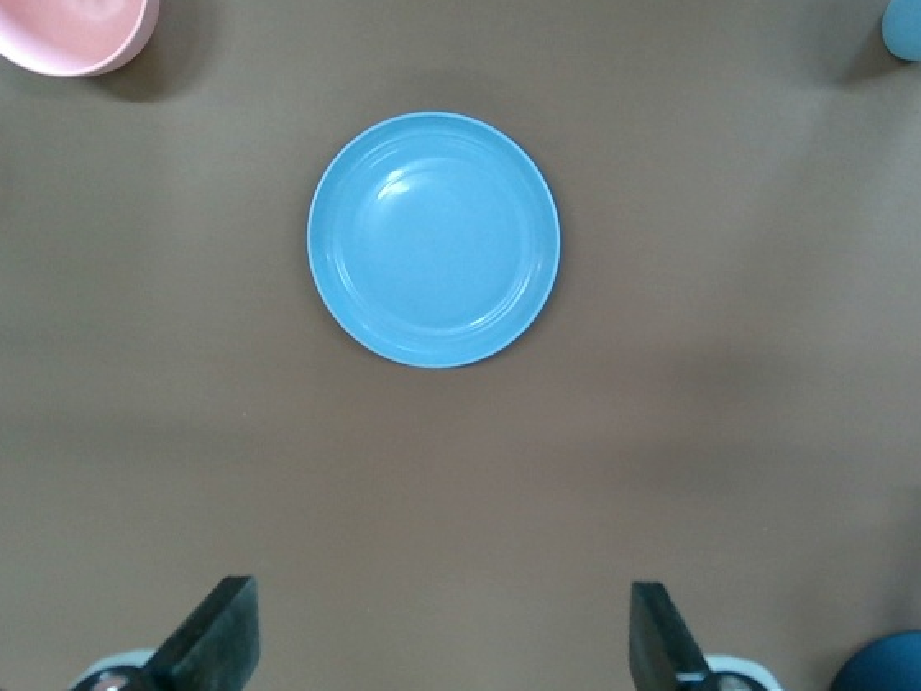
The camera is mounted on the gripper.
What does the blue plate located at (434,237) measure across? 20.1 cm.
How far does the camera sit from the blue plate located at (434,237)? 51.9 cm.
